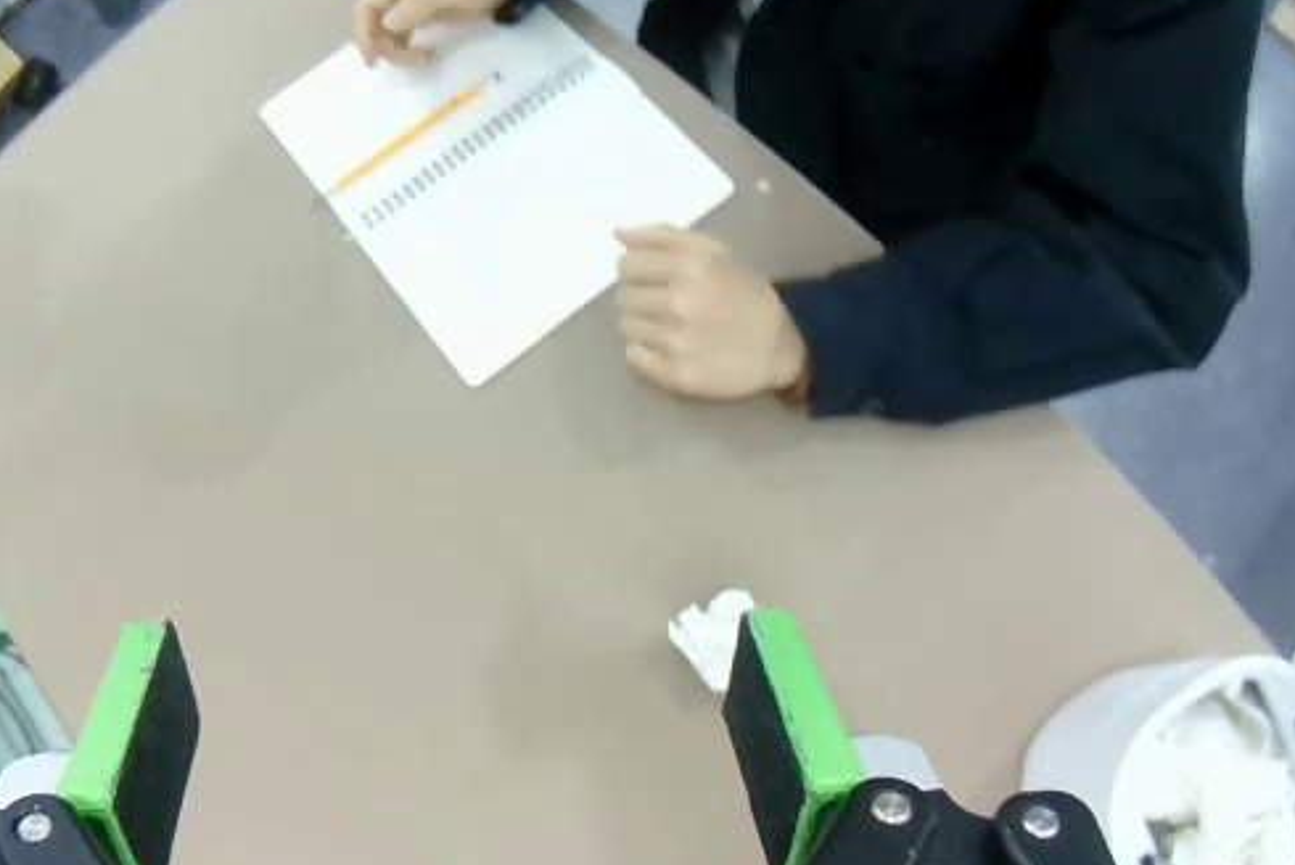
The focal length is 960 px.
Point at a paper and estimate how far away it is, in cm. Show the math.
Pixel: (484, 170)
Endpoints: (366, 250), (609, 63)
Size in pixels = sqrt((609 - 366)^2 + (250 - 63)^2) = 307 px
Actual size: about 20.8 cm
Depth = focal length * actual size / size in pixels = 960 * 20.8 / 307 = 65.0 cm
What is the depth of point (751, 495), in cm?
53.4
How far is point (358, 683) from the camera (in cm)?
53.9
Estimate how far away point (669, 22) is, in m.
0.739
